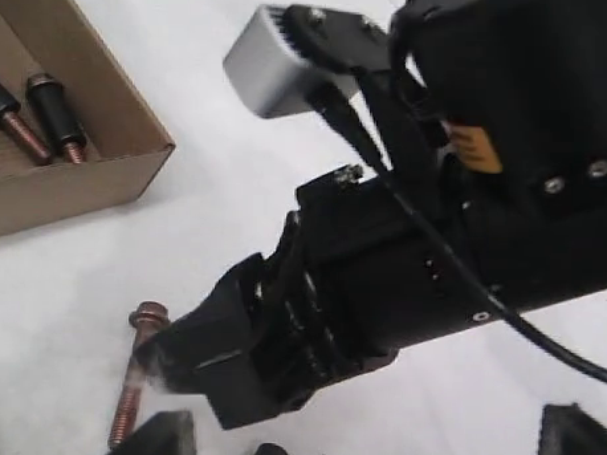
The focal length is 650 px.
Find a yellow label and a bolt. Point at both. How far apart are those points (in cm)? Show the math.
Yellow label: pixel (472, 142), depth ≈ 16.4 cm
Bolt: pixel (149, 320), depth ≈ 32.9 cm
Gap in the image plane ≈ 14.5 cm
Depth gap = 32.9 - 16.4 = 16.5 cm
Straight-line distance = √(gap in the image plane² + depth gap²) = √(14.5² + 16.5²) = 22.0 cm
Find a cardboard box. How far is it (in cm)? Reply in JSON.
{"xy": [24, 28], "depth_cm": 37.4}
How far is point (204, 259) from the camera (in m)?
0.378
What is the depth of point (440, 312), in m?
0.204
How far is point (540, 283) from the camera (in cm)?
18.6
